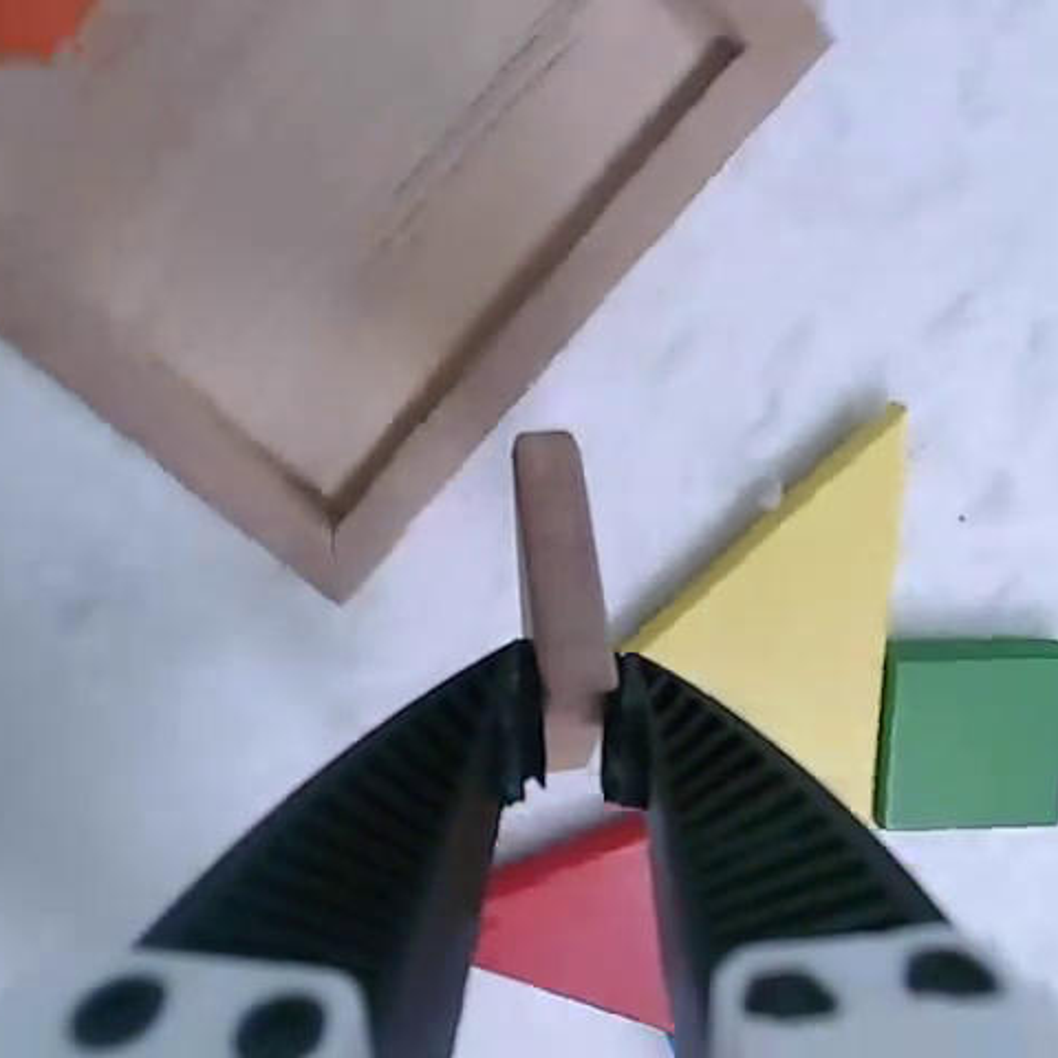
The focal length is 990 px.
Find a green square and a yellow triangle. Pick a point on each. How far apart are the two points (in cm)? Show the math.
Green square: pixel (973, 737), depth ≈ 17.8 cm
Yellow triangle: pixel (776, 629), depth ≈ 17.4 cm
Gap across the image ≈ 4.1 cm
Depth gap = 17.8 - 17.4 = 0.4 cm
Distance = sqrt(gap across the image^2 + depth gap^2) = sqrt(4.1^2 + 0.4^2) = 4.1 cm
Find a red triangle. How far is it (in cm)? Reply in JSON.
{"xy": [567, 915], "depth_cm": 18.6}
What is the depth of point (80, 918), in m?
0.194
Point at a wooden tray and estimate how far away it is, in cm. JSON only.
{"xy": [303, 232], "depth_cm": 15.8}
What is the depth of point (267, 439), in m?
0.168
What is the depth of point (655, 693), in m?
0.116
